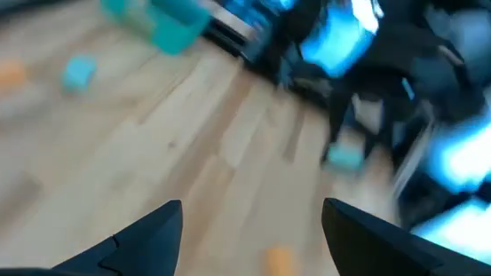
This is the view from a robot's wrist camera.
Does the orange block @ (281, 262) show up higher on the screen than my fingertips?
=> no
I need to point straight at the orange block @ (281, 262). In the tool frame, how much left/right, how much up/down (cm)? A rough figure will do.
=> right: 6, down: 19
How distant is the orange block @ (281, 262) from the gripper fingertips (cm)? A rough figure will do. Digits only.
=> 28
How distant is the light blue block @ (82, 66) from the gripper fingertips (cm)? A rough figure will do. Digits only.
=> 41
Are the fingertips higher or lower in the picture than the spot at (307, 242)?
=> higher
